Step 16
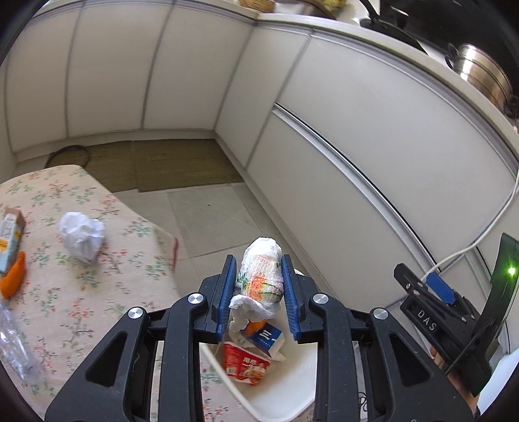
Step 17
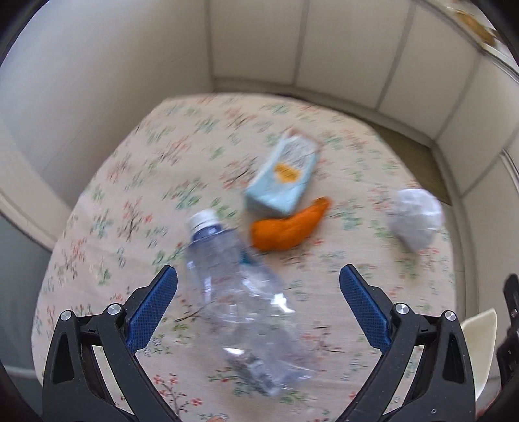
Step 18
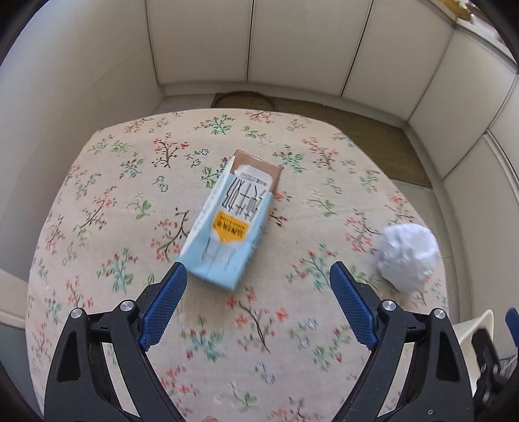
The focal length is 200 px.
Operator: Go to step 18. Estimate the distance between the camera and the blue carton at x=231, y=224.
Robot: The blue carton at x=231, y=224 sits about 15.8cm away.
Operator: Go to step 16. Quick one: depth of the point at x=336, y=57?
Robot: About 41.5cm from the camera.
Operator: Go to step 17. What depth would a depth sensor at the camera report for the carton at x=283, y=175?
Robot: It's roughly 21.0cm from the lens.
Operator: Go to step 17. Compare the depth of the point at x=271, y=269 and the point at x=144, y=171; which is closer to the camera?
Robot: Should be the point at x=271, y=269.
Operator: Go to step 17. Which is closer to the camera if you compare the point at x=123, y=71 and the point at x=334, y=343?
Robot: Pretty sure it's the point at x=334, y=343.
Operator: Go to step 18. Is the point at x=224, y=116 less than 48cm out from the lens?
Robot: yep
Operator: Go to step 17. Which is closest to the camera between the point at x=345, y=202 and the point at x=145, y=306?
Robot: That's the point at x=145, y=306.
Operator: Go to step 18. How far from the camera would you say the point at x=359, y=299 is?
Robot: Approximately 7.4cm.
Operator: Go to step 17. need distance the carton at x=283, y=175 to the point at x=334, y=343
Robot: Estimated: 18.3cm.
